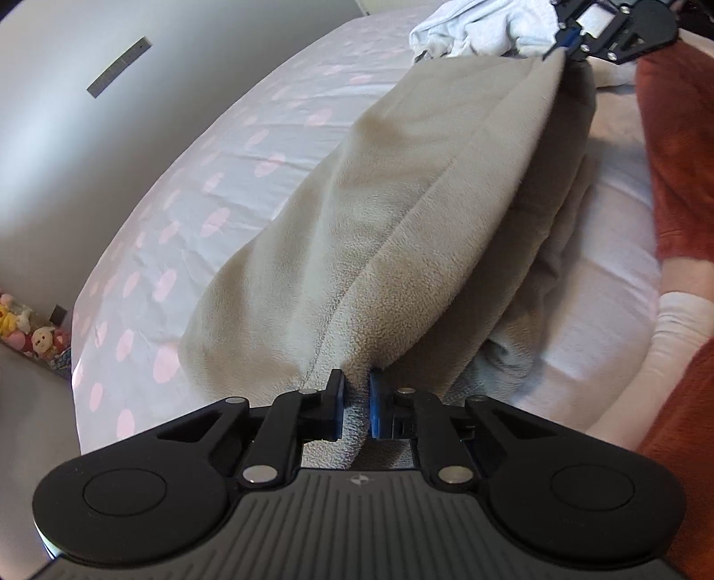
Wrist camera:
the spot at pixel [287, 23]-the spot at pixel [130, 100] closer to camera = The spot at pixel [130, 100].
dotted bedsheet pixel = [232, 178]
nearer of the spot at pixel [594, 424] and the spot at pixel [168, 517] = The spot at pixel [168, 517].
